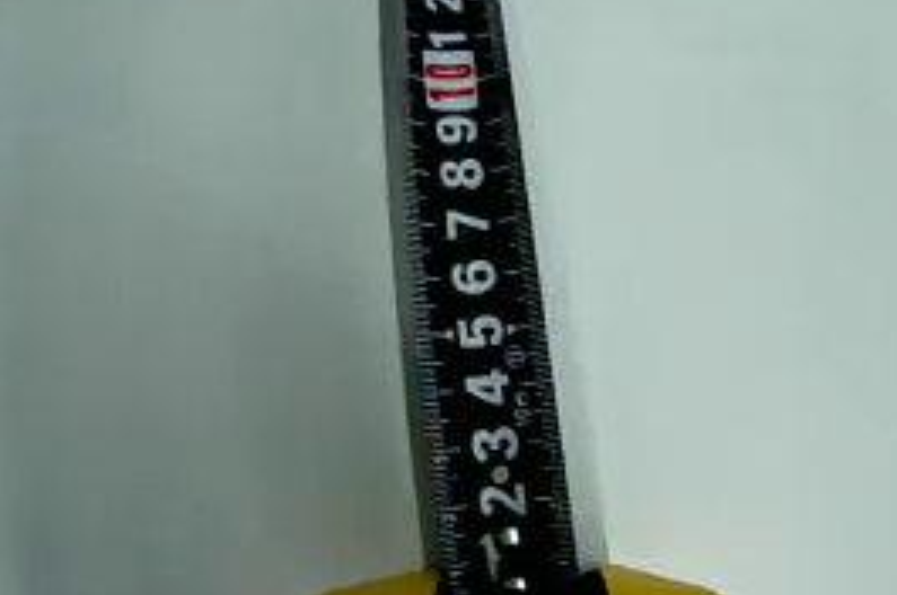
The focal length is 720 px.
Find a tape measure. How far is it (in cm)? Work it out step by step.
Pixel: (468, 312)
Edge pixels: (395, 189), (522, 172)
Size in pixels = √((522 − 395)² + (189 − 172)²) = 128 px
True size ≈ 2.3 cm
Distance from the camera = focal length × true size / size in pixels = 720 × 2.3 / 128 = 12.9 cm
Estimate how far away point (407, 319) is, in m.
0.139
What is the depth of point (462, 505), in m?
0.110
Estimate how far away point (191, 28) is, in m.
0.155
